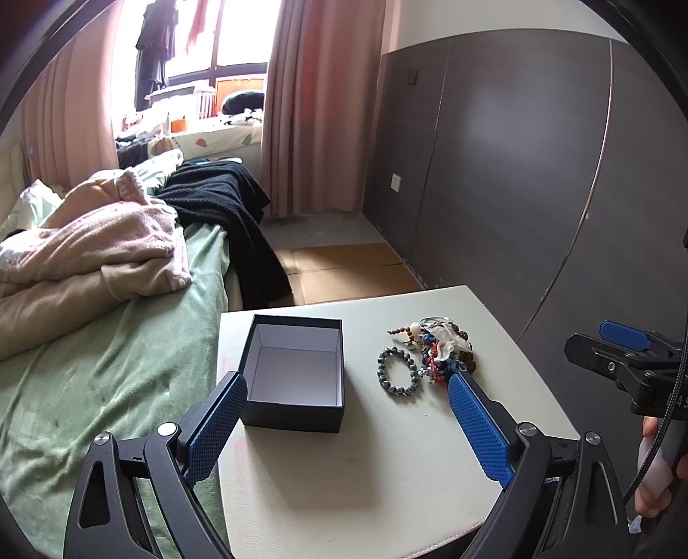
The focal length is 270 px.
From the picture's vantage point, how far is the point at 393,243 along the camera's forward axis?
4.744 feet

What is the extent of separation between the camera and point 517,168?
0.60m

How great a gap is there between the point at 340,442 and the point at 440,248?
3.169ft

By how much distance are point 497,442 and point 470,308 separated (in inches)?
15.68

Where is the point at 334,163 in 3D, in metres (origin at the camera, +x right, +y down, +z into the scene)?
(-0.070, -0.830, 1.469)

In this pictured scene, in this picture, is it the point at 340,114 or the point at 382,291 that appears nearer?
the point at 382,291

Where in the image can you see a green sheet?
[95,366]

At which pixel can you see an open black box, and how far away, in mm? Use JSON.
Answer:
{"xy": [297, 370], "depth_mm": 305}

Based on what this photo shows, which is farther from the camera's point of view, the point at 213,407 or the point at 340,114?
the point at 340,114

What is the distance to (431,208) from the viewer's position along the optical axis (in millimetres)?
1061

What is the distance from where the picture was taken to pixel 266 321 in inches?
11.72

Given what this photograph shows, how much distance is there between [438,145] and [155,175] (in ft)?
3.88

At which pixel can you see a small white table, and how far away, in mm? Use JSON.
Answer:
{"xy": [387, 465], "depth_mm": 225}

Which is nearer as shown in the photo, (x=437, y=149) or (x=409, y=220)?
(x=437, y=149)

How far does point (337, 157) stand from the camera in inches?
56.84

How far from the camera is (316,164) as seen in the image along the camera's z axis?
143.2cm

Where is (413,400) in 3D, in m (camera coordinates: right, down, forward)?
(0.079, 0.119, 0.289)

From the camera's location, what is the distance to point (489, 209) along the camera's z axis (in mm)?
749

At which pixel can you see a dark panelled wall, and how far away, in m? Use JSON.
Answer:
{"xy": [516, 194], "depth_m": 0.630}

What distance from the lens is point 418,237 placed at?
3.927 ft

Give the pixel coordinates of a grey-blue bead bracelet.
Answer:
(398, 371)

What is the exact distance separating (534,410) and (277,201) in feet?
5.19

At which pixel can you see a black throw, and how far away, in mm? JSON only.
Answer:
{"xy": [224, 207], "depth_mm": 631}
